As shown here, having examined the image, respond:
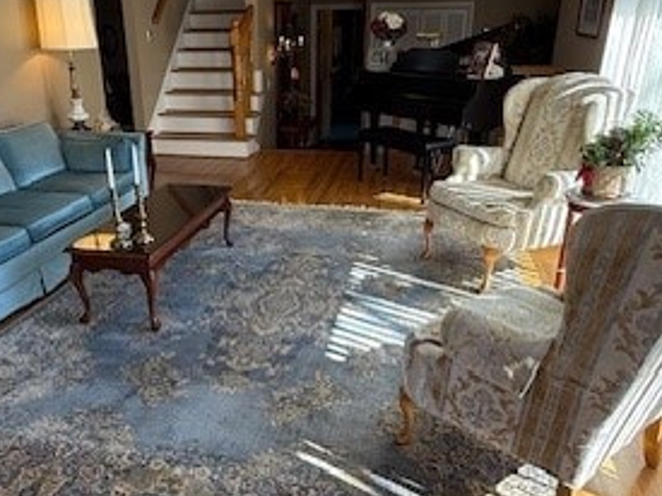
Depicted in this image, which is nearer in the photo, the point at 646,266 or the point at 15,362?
the point at 646,266

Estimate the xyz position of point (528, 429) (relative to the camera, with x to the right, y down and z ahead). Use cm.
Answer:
(54, 51, 173)

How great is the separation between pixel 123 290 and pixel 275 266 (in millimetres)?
901

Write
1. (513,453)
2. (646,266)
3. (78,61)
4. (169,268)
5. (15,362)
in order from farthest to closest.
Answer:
(78,61) → (169,268) → (15,362) → (513,453) → (646,266)

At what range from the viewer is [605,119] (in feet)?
11.5

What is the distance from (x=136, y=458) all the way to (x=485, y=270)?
2266mm

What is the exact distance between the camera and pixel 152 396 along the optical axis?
2.38m

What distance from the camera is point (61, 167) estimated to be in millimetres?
4084

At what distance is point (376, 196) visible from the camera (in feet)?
16.9

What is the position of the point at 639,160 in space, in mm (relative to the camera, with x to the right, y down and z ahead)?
(1422, -399, 3039)

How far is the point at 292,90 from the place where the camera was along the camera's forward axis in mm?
7643

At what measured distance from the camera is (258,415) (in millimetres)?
2286

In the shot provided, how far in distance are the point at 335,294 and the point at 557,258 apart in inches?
59.0

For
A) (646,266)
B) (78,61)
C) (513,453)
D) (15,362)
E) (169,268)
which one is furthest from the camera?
(78,61)

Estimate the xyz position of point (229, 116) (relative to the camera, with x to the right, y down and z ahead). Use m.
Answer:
(-1.14, -1.40, 6.58)

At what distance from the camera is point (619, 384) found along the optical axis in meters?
1.56

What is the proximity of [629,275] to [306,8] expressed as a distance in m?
7.70

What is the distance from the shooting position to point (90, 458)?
2011 millimetres

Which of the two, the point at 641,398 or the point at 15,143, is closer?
the point at 641,398

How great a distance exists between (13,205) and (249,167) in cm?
305

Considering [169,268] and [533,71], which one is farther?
[533,71]

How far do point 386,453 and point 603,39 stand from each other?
3.76 m

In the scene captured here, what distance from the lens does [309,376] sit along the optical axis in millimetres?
2547
